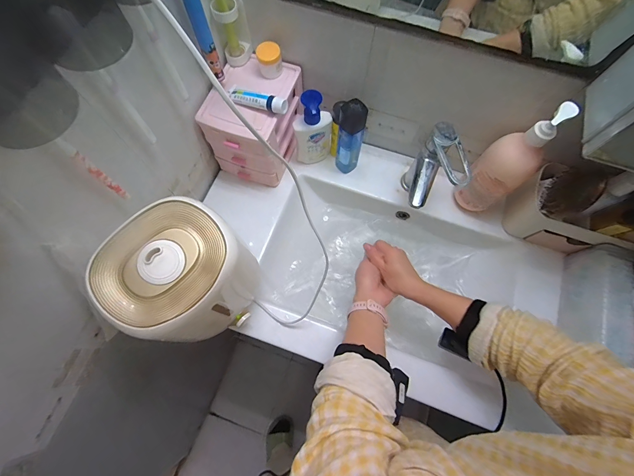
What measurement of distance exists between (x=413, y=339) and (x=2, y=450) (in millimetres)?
640

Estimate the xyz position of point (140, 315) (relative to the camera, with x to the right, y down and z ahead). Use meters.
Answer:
(-0.190, 0.083, 0.321)

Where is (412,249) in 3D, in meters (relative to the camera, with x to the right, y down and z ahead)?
(0.217, 0.027, 0.677)

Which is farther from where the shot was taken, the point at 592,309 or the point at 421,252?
the point at 421,252

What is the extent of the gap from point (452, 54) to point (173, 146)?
0.445m

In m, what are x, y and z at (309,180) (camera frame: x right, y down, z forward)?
(-0.017, -0.126, 0.657)

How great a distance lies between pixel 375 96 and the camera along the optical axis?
1.785 ft

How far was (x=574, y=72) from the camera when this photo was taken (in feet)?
1.242

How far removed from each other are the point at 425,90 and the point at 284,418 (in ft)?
4.010

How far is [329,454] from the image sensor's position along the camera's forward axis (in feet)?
0.864

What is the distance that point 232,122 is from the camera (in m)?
0.494

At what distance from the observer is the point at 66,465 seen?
44.66 inches

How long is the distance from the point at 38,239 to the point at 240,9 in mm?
437

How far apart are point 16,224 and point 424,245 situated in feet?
2.148

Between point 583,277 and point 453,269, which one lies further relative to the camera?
point 453,269

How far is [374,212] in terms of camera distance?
0.666 meters

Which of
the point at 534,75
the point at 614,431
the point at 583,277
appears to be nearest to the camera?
the point at 614,431

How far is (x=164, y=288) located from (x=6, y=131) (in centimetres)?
18.6

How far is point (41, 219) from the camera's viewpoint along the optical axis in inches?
11.99

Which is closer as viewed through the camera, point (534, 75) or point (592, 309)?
point (534, 75)

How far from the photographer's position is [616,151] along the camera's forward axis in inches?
14.54

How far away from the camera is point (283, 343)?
530mm

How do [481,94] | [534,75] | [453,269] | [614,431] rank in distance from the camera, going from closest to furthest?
[614,431]
[534,75]
[481,94]
[453,269]
